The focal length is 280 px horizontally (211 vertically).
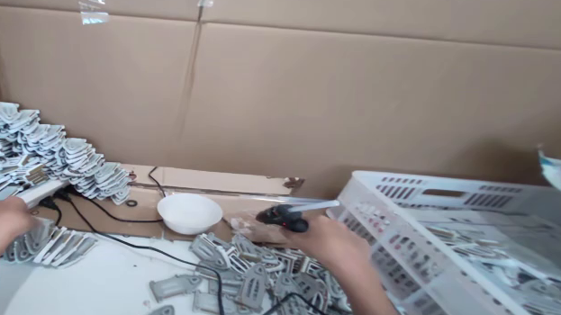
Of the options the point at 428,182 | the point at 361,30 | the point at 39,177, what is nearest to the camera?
the point at 39,177

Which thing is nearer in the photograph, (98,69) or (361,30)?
(98,69)

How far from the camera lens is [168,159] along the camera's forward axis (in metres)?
0.57

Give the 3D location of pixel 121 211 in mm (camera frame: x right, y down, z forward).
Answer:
(-289, 145, 491)

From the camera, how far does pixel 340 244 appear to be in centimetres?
40.2

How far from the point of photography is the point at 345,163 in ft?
2.35

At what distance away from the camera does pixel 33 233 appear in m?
0.33

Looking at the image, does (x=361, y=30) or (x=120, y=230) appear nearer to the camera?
(x=120, y=230)

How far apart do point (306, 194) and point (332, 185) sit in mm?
60

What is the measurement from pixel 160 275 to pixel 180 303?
5.6 cm

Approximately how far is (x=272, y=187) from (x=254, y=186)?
0.147ft

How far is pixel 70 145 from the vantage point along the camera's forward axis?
0.42m

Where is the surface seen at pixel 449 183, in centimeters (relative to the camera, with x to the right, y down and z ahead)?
(30.3, 6.7, 75.6)

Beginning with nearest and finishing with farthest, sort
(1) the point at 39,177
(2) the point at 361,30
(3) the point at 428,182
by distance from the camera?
(1) the point at 39,177 < (2) the point at 361,30 < (3) the point at 428,182

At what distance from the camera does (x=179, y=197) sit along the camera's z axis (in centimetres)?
52.4

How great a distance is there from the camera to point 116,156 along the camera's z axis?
525 mm

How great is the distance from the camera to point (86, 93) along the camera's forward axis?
426 mm

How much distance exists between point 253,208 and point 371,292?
0.32 m

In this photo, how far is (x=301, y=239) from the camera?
42.7cm

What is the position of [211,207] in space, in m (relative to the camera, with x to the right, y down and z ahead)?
(-0.120, 0.124, 0.533)

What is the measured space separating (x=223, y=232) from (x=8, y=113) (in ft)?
1.58

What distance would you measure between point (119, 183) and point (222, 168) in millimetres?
231
